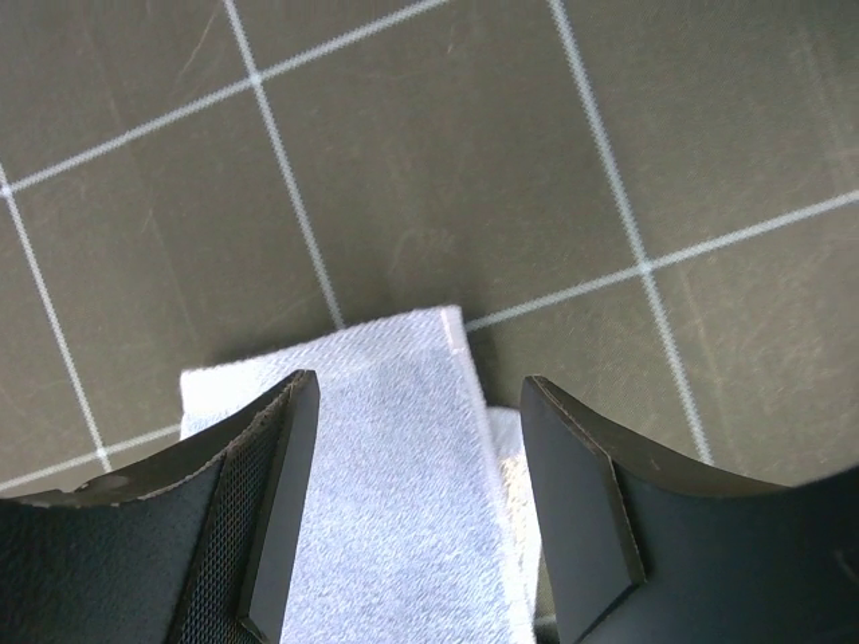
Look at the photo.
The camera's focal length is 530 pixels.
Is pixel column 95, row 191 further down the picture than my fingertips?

No.

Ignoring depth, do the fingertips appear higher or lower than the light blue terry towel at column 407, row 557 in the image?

In the image, the fingertips appear higher than the light blue terry towel at column 407, row 557.

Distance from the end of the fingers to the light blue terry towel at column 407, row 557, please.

Around 7.2 cm to the light blue terry towel at column 407, row 557.

